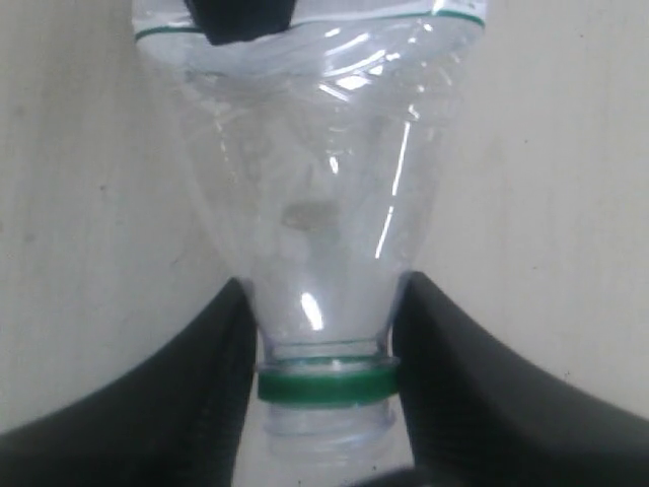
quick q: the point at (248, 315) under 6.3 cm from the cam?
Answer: No.
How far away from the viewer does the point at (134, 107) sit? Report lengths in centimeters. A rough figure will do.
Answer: 15 cm.
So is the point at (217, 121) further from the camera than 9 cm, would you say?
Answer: Yes.
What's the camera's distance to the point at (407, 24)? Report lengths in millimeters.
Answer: 152 mm.
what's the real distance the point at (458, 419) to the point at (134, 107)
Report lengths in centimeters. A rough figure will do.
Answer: 12 cm.
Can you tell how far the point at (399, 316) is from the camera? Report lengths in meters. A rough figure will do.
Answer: 0.11 m.
